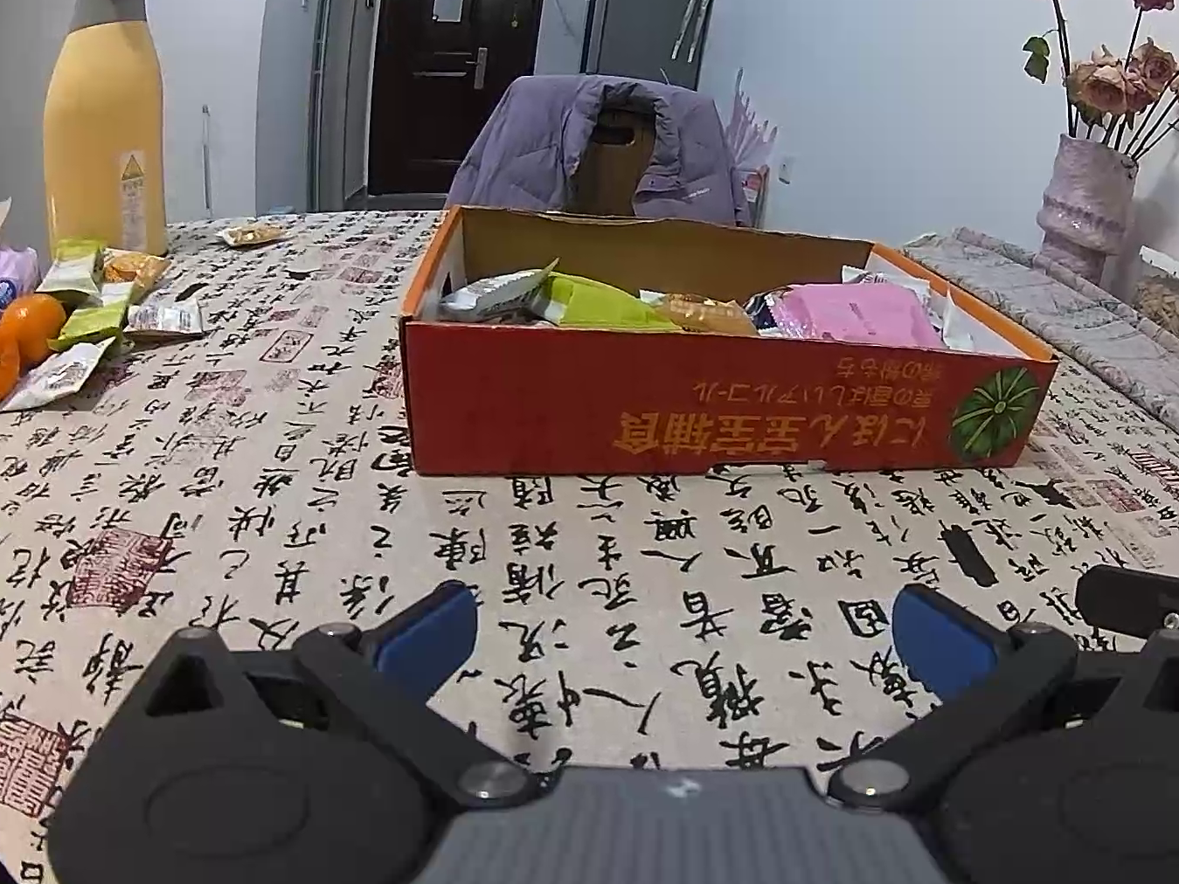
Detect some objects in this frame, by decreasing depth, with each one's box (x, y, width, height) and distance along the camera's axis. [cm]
- purple jacket: [447, 75, 302, 149], 118.2 cm
- floral ceramic vase: [1037, 135, 101, 148], 74.3 cm
- dried pink rose: [1067, 60, 65, 54], 56.5 cm
- dried pink rose: [1127, 38, 50, 62], 55.0 cm
- pink snack packet: [770, 281, 175, 68], 32.9 cm
- green snack packet: [530, 273, 152, 59], 31.2 cm
- red cardboard box: [399, 208, 658, 267], 25.1 cm

